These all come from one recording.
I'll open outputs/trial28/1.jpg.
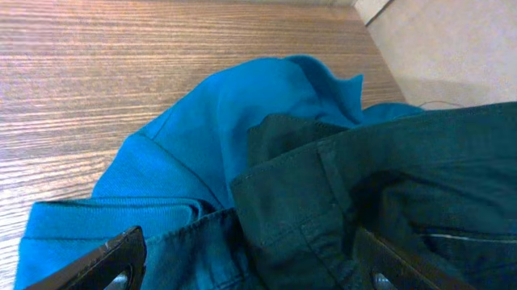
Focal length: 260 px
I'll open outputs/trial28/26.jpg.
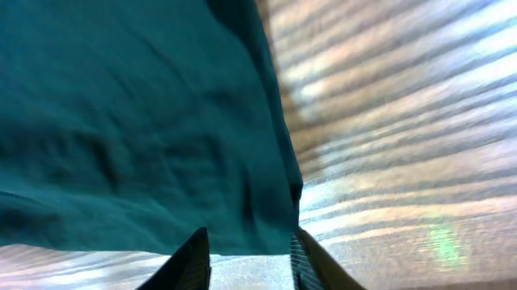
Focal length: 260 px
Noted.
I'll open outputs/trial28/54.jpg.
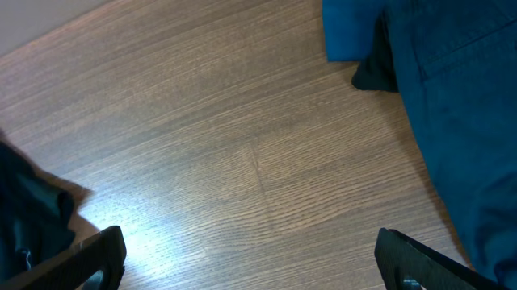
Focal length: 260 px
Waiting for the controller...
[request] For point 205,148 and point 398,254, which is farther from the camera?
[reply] point 205,148
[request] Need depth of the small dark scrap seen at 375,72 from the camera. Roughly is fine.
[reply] 25 cm
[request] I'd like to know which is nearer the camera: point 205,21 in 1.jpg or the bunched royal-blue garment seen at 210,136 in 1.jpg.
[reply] the bunched royal-blue garment seen at 210,136 in 1.jpg
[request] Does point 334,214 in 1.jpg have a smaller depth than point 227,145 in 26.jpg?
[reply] no
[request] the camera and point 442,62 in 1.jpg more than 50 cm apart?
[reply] no
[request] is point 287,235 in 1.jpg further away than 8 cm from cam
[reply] yes
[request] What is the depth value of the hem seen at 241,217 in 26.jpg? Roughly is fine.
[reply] 14 cm
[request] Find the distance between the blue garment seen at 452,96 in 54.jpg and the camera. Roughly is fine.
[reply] 22 cm
